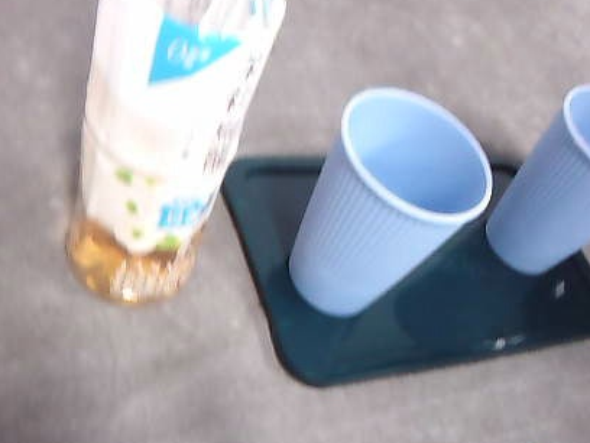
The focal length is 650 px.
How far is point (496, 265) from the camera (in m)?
0.464
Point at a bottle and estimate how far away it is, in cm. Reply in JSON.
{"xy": [184, 32], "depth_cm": 21.6}
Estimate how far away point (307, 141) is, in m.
0.465
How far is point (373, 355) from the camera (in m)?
0.383
